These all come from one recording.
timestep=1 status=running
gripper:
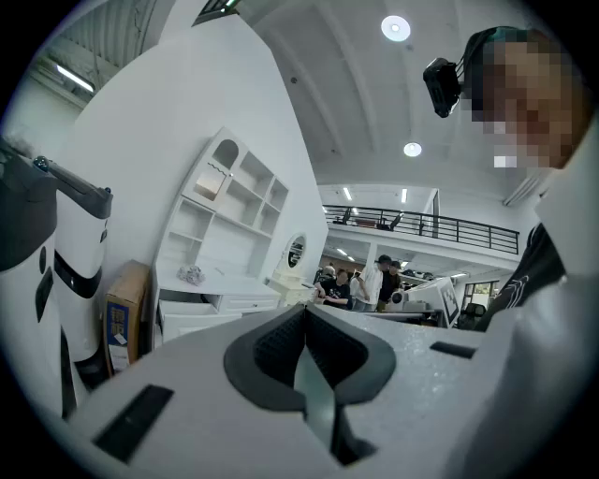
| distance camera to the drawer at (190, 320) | 0.64 m |
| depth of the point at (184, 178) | 0.95 m |
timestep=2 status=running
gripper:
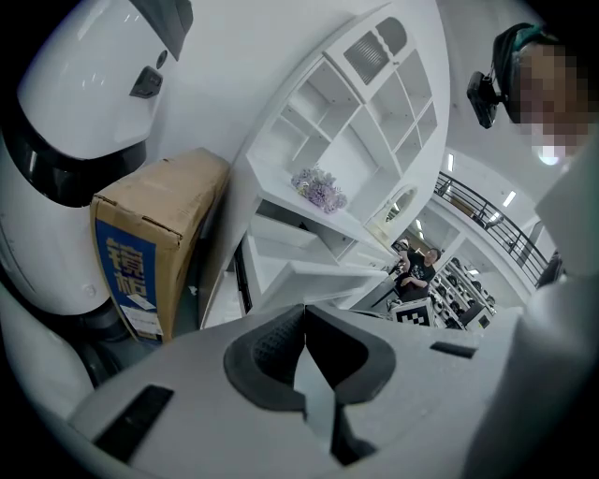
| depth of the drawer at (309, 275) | 0.16 m |
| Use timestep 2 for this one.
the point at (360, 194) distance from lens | 1.18 m |
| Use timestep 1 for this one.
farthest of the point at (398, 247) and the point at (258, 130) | The point at (398, 247) |
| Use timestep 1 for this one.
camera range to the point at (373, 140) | 3.84 m |
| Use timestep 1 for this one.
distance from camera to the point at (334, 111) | 3.55 m |
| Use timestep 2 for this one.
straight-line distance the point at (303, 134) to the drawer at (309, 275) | 0.83 m |
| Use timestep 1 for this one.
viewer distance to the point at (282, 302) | 1.71 m |
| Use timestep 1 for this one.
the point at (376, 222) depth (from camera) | 4.82 m |
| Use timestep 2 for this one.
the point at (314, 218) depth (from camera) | 0.32 m |
